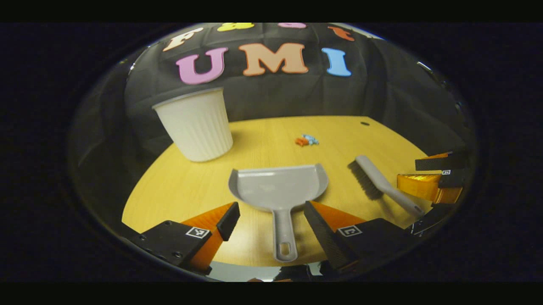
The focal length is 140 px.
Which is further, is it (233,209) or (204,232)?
(233,209)

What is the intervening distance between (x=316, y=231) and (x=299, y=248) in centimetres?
8.3

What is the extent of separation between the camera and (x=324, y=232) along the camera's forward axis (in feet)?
0.256

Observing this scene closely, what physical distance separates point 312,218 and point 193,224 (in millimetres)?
107

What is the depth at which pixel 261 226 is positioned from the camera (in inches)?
7.02

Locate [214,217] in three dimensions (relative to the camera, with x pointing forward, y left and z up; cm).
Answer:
(9.9, 5.1, -6.4)

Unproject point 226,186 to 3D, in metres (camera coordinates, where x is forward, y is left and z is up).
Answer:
(0.252, 0.091, -0.075)

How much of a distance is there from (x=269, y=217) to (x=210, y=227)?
13.1cm

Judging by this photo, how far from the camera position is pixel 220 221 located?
0.301 ft

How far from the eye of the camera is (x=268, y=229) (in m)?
0.174

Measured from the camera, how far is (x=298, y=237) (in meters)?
0.155

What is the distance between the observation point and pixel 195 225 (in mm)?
79

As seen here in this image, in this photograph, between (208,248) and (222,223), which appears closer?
(208,248)

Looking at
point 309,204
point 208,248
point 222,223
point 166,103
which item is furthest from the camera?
point 166,103

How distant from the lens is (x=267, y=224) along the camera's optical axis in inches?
7.17

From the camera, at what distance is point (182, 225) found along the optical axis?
6.9 cm
